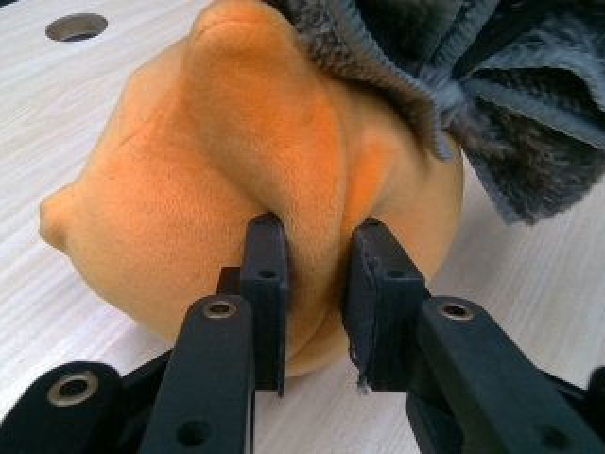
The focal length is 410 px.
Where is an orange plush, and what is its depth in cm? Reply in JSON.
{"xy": [246, 137], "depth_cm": 9.2}
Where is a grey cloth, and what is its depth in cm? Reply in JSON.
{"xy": [562, 101], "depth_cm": 10.5}
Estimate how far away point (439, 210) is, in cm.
12.6
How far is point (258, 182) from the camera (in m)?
0.095
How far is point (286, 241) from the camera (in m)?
0.096
